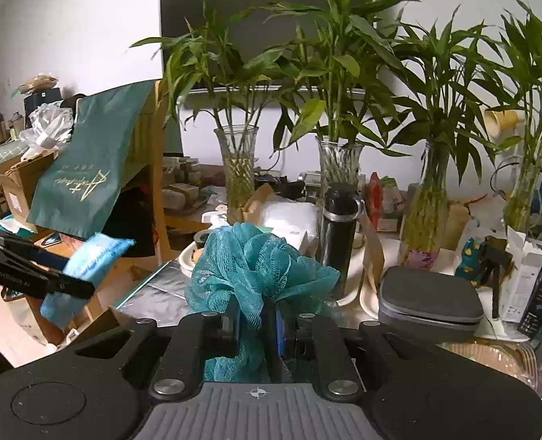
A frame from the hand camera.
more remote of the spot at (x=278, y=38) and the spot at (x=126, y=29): The spot at (x=126, y=29).
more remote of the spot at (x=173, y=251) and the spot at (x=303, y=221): The spot at (x=173, y=251).
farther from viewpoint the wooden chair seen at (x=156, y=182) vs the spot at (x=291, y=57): The wooden chair seen at (x=156, y=182).
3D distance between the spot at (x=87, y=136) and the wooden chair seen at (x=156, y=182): 0.346 m.
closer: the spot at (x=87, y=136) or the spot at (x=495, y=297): The spot at (x=495, y=297).
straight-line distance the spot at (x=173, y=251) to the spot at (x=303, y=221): 0.589 m.
